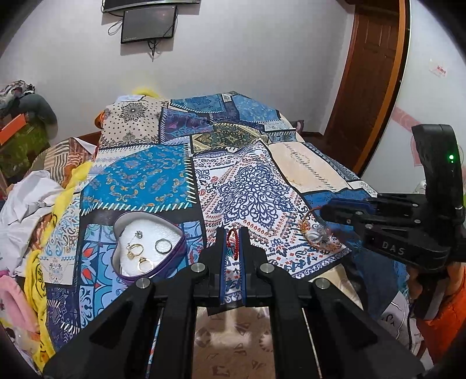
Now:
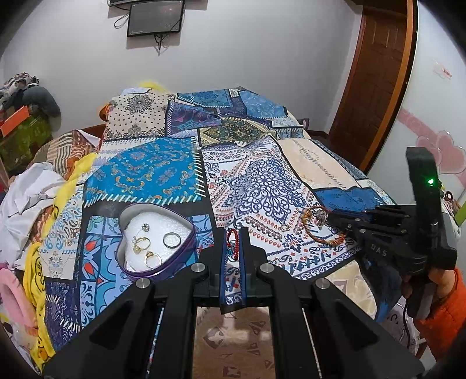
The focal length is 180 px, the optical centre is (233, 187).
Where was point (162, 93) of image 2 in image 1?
[156, 100]
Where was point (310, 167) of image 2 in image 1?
[300, 171]
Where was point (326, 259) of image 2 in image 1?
[312, 262]
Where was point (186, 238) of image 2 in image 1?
[176, 244]
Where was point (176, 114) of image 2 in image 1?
[169, 120]
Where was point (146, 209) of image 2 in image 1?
[139, 217]
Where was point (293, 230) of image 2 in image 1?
[280, 234]
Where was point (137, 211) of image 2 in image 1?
[130, 219]
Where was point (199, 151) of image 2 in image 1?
[191, 158]
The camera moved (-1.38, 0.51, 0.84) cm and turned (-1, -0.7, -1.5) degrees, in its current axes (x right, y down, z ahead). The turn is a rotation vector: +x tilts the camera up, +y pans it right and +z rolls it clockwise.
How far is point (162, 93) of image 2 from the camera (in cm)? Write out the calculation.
Match in image 1: (156, 100)
Lens distortion: too large to triangulate
Depth by eye ≈ 63.2 cm
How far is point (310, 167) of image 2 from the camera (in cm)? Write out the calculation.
Match in image 1: (300, 171)
Lens distortion: too large to triangulate
Depth by eye ≈ 35.8 cm
